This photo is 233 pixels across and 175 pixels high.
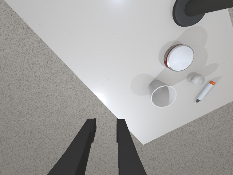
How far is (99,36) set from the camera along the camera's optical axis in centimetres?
35.2

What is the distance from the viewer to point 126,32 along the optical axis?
1.143ft

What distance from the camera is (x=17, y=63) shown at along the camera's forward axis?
124.8 centimetres

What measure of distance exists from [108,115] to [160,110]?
1.168m

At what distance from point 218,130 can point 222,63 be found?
1940mm

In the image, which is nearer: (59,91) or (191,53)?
(191,53)

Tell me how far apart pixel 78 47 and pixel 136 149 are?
198.3cm

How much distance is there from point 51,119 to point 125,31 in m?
1.707

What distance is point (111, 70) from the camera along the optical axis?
40.1 centimetres

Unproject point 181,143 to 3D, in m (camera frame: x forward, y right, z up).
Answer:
(1.817, 1.069, -0.924)

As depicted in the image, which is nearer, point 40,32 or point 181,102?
point 40,32

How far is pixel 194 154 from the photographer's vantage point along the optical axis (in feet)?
6.353

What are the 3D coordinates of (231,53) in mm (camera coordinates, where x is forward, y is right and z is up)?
(377, 394, 116)

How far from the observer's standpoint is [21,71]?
4.226 feet

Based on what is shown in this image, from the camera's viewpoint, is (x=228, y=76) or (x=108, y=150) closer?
(x=228, y=76)

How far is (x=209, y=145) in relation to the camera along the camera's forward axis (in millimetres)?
1838

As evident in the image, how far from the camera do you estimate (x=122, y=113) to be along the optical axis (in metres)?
0.482
